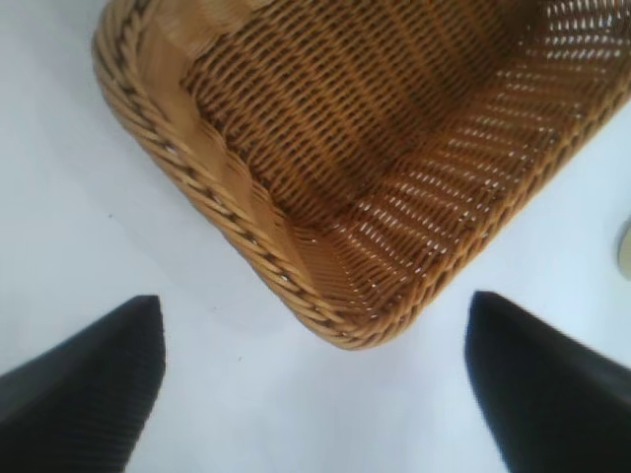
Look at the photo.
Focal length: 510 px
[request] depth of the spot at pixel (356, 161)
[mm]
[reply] 303mm
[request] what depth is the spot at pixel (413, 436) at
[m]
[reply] 0.382m
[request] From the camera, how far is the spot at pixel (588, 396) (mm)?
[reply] 75mm
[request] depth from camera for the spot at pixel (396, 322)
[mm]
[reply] 240mm
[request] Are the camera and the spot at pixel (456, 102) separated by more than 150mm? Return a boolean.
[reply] True
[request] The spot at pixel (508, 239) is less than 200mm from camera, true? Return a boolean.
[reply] False
